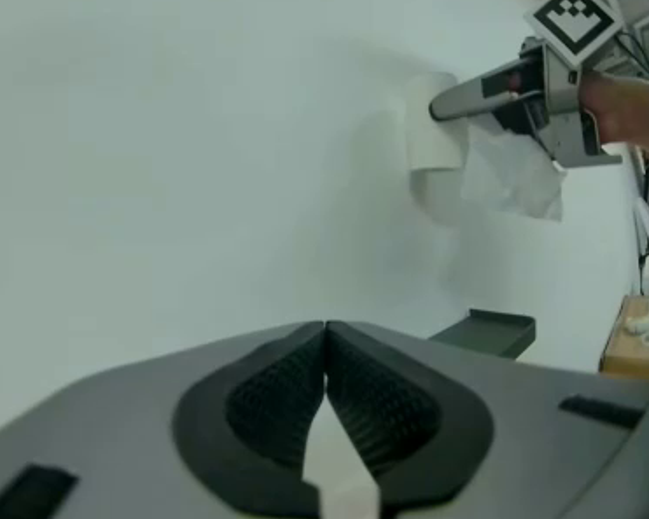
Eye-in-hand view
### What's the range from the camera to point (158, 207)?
About 18.3 cm.

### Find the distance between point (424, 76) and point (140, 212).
Somewhere around 29.3 cm.

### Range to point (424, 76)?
Maybe 21.7 cm.

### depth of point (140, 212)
Estimated at 17.7 cm.

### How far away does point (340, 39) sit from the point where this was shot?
It's 25.1 cm away.

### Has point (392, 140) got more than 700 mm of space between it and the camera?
No

